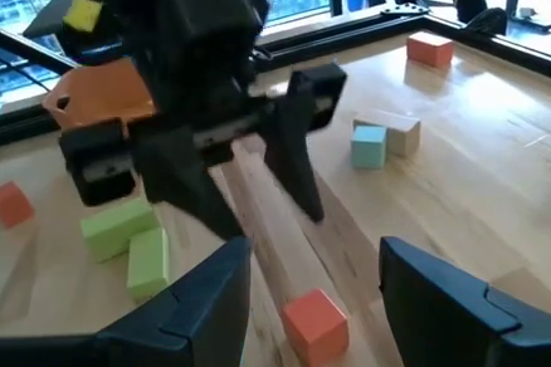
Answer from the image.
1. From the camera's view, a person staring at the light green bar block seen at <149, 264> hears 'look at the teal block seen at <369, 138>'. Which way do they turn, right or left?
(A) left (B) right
(B)
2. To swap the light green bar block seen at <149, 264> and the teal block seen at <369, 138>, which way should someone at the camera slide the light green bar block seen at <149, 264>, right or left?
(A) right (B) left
(A)
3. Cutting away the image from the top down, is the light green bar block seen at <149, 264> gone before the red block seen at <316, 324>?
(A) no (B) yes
(B)
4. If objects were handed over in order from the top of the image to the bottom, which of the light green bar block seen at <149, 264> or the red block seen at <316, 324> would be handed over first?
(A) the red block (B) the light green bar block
(B)
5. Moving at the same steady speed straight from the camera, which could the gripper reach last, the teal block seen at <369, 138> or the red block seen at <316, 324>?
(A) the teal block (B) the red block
(A)
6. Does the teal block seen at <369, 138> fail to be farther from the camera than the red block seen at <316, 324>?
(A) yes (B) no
(B)
